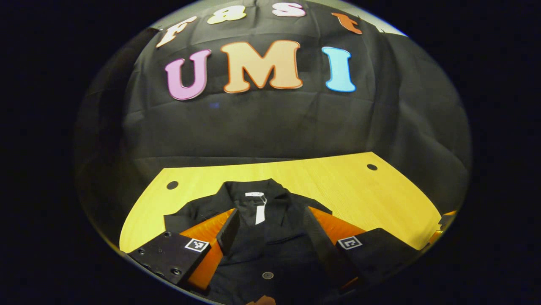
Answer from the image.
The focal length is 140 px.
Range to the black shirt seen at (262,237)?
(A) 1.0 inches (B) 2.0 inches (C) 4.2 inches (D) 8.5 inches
(D) 8.5 inches
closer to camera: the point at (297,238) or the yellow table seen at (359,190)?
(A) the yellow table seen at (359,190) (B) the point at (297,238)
(B) the point at (297,238)
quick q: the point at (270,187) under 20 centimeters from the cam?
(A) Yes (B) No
(B) No
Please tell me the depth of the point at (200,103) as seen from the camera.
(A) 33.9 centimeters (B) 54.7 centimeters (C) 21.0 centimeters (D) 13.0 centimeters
(B) 54.7 centimeters
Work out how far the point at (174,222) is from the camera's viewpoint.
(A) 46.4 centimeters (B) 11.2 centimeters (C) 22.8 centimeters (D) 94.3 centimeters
(C) 22.8 centimeters
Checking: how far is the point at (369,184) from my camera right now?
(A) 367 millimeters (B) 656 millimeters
(A) 367 millimeters
